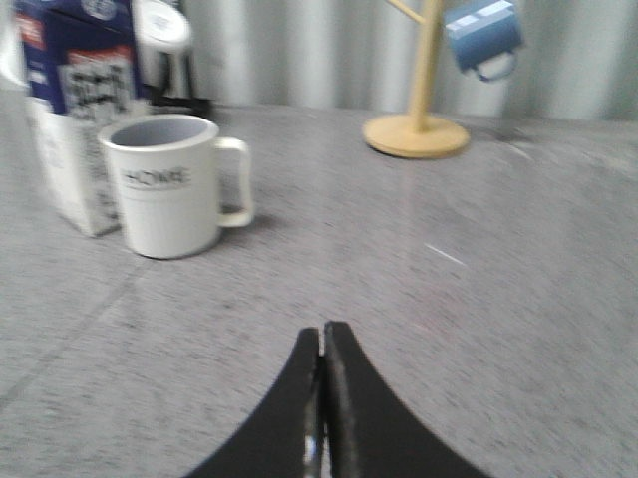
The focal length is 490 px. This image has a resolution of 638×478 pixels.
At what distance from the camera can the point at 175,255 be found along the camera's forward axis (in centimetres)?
39.4

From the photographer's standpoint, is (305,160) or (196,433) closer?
(196,433)

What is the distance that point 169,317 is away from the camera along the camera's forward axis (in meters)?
0.335

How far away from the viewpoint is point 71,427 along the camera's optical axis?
0.260 meters

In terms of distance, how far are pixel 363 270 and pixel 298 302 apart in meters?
0.062

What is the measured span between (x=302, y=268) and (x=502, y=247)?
0.542ft

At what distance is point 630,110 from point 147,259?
2.246 ft

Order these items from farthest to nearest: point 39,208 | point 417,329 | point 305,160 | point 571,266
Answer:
point 305,160 → point 39,208 → point 571,266 → point 417,329

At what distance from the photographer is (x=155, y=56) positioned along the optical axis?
0.593 m

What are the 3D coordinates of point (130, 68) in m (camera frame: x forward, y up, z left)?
(0.396, 0.128, 0.149)

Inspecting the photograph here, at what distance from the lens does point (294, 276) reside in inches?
14.71

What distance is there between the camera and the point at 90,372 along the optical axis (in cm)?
29.3

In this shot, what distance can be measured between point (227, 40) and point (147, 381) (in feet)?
2.033

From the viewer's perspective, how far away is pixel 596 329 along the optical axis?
12.49 inches

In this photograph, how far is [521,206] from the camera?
46.4 cm

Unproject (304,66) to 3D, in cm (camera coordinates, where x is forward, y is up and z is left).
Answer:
(77.1, 25.3, 1.8)

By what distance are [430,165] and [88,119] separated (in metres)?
0.349

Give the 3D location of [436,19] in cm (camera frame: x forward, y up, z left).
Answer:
(54.0, 22.7, -13.1)

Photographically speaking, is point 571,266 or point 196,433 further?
point 571,266

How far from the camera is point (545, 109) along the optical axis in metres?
0.744

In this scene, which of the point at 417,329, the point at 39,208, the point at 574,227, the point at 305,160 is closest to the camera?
the point at 417,329

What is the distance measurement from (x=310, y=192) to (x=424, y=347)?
23.3 centimetres

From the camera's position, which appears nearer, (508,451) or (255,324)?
(508,451)
